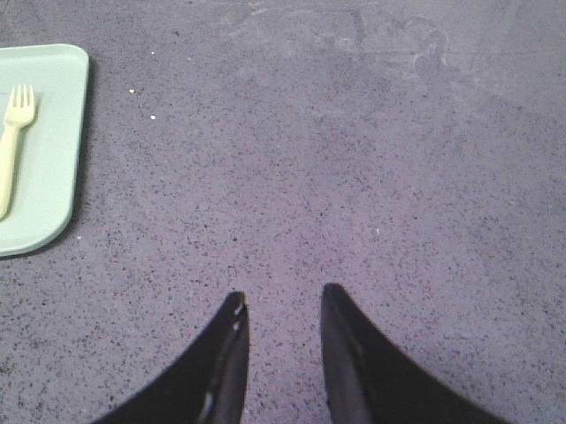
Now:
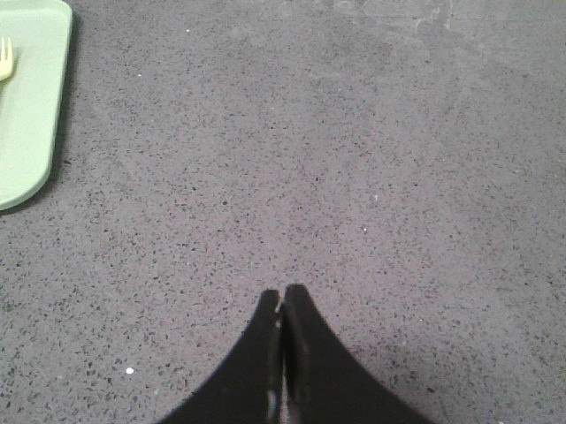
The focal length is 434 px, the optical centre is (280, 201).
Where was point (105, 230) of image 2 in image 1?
[124, 268]
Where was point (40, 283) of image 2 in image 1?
[64, 321]
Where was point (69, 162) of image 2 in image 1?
[89, 204]
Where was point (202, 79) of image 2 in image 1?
[212, 119]
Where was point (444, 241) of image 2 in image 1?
[443, 273]
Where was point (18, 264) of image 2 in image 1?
[43, 303]
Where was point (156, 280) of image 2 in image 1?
[171, 316]
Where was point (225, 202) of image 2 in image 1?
[234, 239]
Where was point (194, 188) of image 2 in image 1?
[205, 226]
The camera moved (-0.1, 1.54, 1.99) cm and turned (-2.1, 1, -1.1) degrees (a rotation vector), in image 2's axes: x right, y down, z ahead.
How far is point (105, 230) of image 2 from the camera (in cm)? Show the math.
In image 1: (124, 268)
Lens distortion: small
With the camera's turn undone = (124, 268) rotated by (2.1, -1, 1.1) degrees = (115, 249)
Parallax in y = 249 - 230 = 19 px
Pixels from centre = 249 - 201 = 48 px
Depth = (focal length * move down - pixels from centre * move ahead) / parallax = (434 * 1.54 - 48 * 1.99) / 19 = (668.36 - 95.52) / 19 = 572.84 / 19 = 30.1 cm
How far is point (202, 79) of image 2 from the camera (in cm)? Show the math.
In image 1: (212, 119)
Lens distortion: small
With the camera's turn undone = (212, 119) rotated by (2.1, -1, 1.1) degrees = (205, 101)
Parallax in y = 101 - 79 = 22 px
Pixels from centre = 101 - 201 = -100 px
Depth = (focal length * move down - pixels from centre * move ahead) / parallax = (434 * 1.54 - (-100) * 1.99) / 22 = (668.36 - (-199)) / 22 = 867.36 / 22 = 39.4 cm
